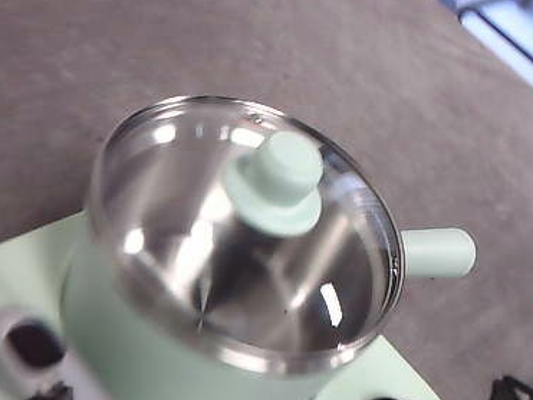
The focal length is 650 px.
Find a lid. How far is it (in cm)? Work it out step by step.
Position in the image: (246, 235)
Edges: (103, 146), (383, 317)
Apparent size = sqrt((383 - 103)^2 + (317 - 146)^2) = 328 px
Actual size: about 15.3 cm
Depth = focal length * actual size / apparent size = 650 * 15.3 / 328 = 30.3 cm
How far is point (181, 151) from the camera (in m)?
0.324
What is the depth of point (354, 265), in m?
0.335
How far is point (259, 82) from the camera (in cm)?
63.4
